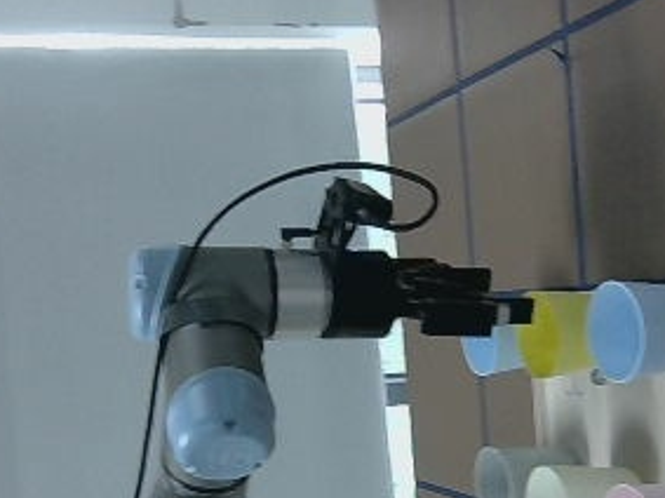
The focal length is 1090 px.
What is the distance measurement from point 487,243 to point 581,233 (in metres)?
0.202

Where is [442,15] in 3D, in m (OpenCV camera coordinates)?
(0.128, -0.269, 1.281)

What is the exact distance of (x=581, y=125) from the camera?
3.289ft

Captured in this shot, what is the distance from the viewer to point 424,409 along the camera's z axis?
1420mm

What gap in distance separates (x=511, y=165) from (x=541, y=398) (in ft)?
0.799

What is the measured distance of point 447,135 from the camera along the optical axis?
128.6cm

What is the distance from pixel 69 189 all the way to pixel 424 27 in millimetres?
1199

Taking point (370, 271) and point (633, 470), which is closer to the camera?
point (370, 271)

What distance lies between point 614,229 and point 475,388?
1.161ft

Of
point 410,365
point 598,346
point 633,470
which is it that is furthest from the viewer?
point 410,365

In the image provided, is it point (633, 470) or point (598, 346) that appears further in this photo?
point (633, 470)

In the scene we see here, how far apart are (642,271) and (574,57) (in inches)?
8.54

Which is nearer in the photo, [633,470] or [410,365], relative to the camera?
[633,470]

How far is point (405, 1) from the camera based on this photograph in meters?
1.390

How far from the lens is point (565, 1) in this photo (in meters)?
1.021

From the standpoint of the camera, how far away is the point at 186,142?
239.9 centimetres

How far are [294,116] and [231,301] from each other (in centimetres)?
169.5

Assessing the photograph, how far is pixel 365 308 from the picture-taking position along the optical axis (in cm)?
85.5

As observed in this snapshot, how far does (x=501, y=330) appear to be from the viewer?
986mm

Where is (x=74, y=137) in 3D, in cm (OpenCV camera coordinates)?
(-54.5, -23.3, 233.5)

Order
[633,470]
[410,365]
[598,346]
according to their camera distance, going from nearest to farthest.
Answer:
1. [598,346]
2. [633,470]
3. [410,365]

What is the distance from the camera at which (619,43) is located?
3.073 ft

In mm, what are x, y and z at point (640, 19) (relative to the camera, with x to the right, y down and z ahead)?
(252, -187, 905)
